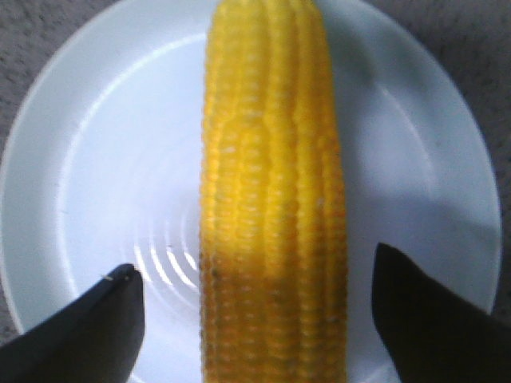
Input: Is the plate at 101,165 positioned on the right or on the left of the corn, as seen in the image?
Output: left
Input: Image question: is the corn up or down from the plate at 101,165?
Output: down
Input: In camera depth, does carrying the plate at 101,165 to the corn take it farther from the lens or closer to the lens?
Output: closer
